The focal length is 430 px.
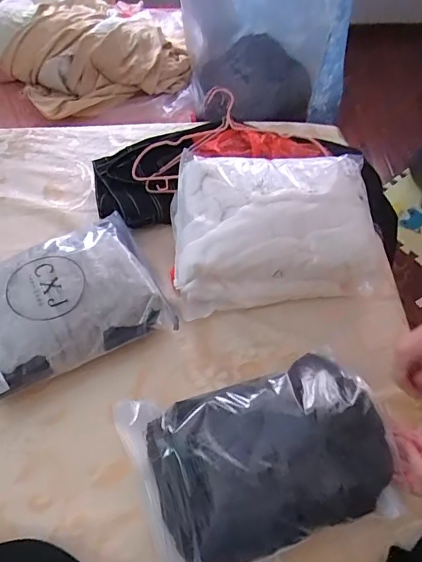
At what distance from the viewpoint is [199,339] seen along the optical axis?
2.686 feet

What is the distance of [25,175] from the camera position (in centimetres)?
103.7

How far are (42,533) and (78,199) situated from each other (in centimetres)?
67.8

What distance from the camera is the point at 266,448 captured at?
594 mm

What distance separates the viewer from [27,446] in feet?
2.333

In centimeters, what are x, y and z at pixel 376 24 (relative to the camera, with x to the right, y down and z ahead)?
(67.4, -104.6, 175.5)

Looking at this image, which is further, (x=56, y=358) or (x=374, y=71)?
(x=374, y=71)

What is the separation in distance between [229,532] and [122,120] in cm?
117.6

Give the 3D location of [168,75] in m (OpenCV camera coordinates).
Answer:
(-0.142, -0.680, 1.421)

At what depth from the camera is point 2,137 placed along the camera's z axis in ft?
3.635

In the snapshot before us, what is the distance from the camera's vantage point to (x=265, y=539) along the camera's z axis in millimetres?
569

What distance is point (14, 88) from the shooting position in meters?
1.429

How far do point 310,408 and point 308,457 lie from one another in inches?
2.66

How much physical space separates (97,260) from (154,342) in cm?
18.7

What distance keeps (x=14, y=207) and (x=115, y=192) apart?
0.846ft

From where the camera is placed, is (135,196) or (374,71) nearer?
(135,196)

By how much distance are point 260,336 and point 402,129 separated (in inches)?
56.11

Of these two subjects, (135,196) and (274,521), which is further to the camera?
(135,196)

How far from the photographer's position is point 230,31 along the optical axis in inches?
60.56

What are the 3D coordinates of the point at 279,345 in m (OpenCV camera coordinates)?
(0.130, 0.124, 0.819)

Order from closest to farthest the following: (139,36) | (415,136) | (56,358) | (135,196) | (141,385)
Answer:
(56,358)
(141,385)
(135,196)
(139,36)
(415,136)

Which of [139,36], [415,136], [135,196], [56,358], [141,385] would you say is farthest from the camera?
[415,136]

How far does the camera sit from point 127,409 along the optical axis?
2.224 ft
